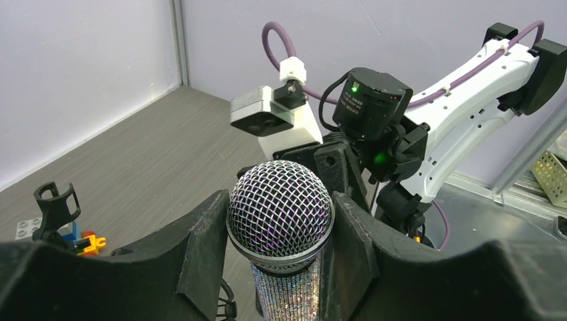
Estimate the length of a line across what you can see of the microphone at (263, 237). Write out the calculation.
True size: about 4.3 cm
Endpoints: (228, 232), (323, 247)
Apparent size = sqrt((323 - 228)^2 + (247 - 232)^2) = 96 px
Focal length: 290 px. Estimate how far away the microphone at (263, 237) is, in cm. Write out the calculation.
Distance from the camera = focal length * true size / apparent size = 290 * 4.3 / 96 = 13.0 cm
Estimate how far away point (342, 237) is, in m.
0.111
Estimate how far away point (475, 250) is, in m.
0.041
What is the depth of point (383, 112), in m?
0.265
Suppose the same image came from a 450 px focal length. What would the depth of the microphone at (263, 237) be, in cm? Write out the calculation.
Distance from the camera = focal length * true size / apparent size = 450 * 4.3 / 96 = 20.2 cm
